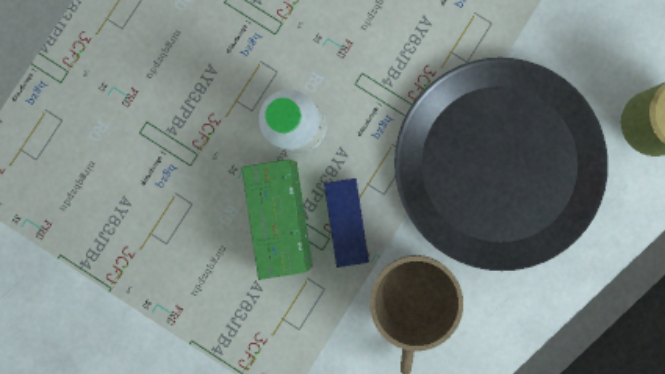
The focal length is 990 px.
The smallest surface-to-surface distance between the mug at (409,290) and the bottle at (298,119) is 5.2 inches.
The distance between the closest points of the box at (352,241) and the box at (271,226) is 1.0 inches.
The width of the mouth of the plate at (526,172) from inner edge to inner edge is 8.0 inches.
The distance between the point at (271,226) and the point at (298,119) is 4.8 inches.
